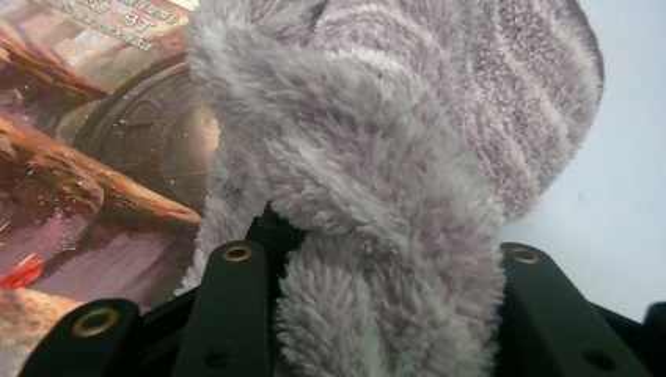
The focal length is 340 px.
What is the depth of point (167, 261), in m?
0.103
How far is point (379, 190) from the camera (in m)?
0.063
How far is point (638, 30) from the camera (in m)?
0.195
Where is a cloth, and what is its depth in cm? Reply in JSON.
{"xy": [406, 109], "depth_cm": 6.7}
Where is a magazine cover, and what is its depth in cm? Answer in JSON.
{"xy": [109, 126], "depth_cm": 11.8}
